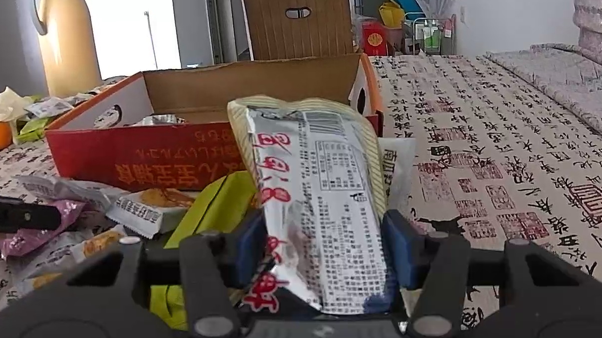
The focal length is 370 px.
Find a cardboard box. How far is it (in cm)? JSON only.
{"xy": [292, 21], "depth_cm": 129.6}
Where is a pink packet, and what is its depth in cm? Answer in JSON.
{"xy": [25, 241], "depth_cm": 20.1}
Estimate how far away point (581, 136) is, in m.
0.367
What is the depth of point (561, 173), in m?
0.299
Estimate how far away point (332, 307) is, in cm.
9.7
